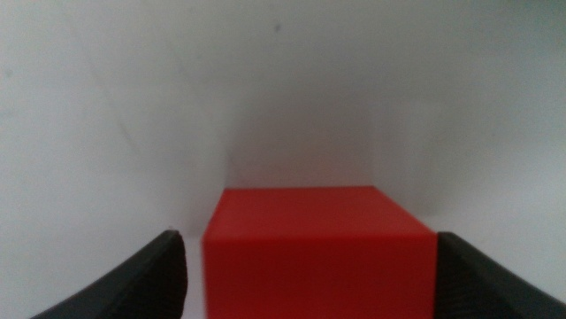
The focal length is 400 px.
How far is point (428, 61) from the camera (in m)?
0.129
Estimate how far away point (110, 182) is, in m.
0.130
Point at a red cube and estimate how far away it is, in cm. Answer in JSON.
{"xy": [319, 252], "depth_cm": 9.2}
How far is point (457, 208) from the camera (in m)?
0.139
